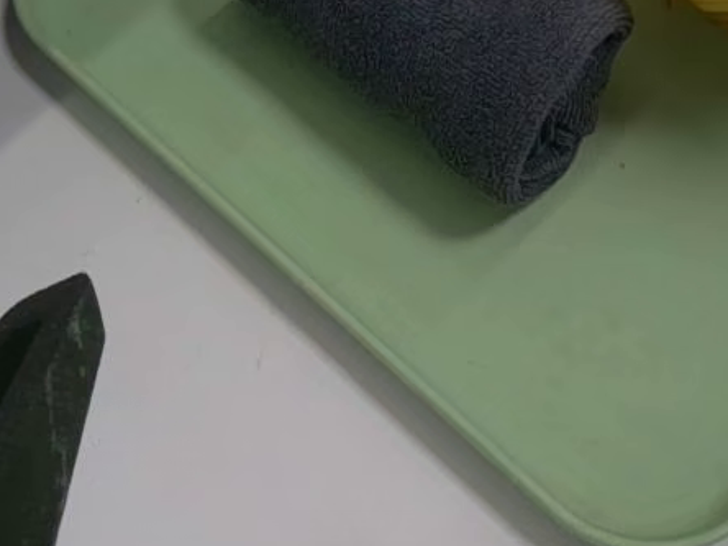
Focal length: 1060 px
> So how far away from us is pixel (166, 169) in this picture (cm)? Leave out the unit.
31.0
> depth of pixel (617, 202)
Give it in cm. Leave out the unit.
28.8
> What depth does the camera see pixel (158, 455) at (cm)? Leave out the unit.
27.4
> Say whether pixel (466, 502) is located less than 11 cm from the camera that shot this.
no
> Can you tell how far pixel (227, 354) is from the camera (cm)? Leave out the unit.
28.4
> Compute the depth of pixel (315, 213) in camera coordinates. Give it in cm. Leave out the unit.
29.6
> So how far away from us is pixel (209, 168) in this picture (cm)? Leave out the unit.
30.6
